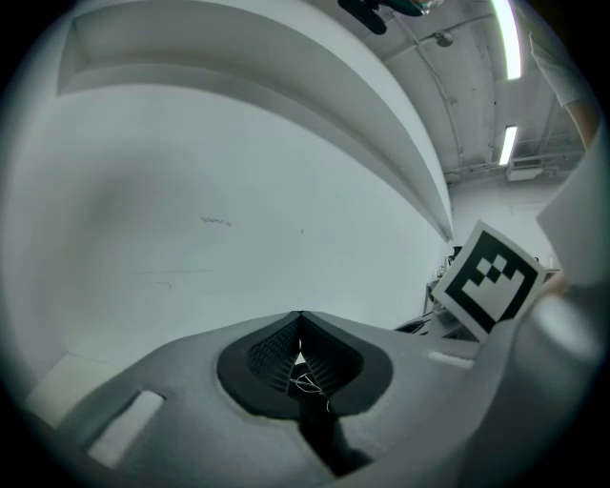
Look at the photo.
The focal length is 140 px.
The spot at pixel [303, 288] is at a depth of 31.7 cm.
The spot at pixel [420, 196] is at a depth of 95.9 cm.
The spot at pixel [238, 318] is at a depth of 23.5 cm.
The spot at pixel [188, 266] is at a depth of 19.5 cm.
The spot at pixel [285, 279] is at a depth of 29.2 cm.
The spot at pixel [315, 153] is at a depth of 34.9 cm.
